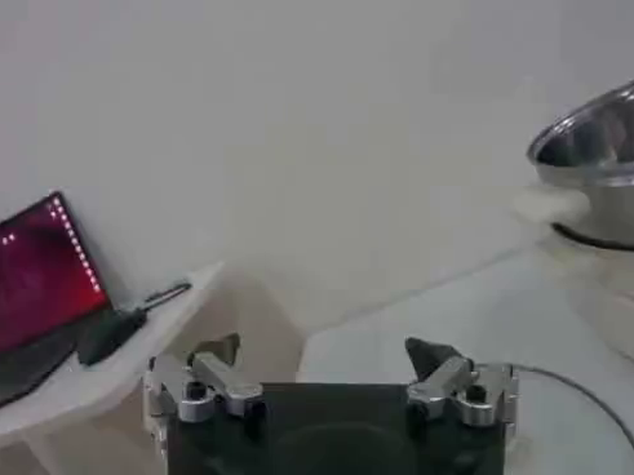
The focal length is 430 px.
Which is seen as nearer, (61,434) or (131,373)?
(131,373)

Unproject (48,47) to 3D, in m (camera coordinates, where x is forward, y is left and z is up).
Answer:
(0.721, 0.462, 0.328)

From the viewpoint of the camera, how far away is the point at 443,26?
62.3cm

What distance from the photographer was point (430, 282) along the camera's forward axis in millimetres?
743

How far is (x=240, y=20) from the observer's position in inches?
26.07

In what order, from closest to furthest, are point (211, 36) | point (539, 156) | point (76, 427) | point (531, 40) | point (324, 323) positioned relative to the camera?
point (539, 156), point (531, 40), point (211, 36), point (324, 323), point (76, 427)

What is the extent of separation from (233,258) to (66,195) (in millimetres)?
343

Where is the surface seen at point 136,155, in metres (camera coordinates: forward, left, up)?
(0.753, 0.323, 0.146)

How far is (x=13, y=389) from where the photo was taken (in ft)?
1.979

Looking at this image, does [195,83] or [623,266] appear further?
[195,83]

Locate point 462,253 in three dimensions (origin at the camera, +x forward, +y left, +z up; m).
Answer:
(0.723, -0.245, -0.027)

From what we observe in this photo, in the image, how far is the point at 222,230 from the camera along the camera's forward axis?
76.9cm

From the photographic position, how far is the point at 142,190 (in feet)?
2.527

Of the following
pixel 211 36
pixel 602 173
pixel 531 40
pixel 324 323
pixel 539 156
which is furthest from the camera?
pixel 324 323

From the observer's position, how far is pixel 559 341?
49.6cm

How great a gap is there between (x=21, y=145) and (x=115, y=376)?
1.819ft

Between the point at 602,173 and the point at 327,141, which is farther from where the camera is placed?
the point at 327,141

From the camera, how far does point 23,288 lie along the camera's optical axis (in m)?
0.833

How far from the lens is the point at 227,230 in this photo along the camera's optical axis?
768 millimetres

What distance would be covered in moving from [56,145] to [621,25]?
0.922 meters

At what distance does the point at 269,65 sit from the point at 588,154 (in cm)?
46.1

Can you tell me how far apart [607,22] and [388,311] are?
526 millimetres

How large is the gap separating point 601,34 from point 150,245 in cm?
79.5
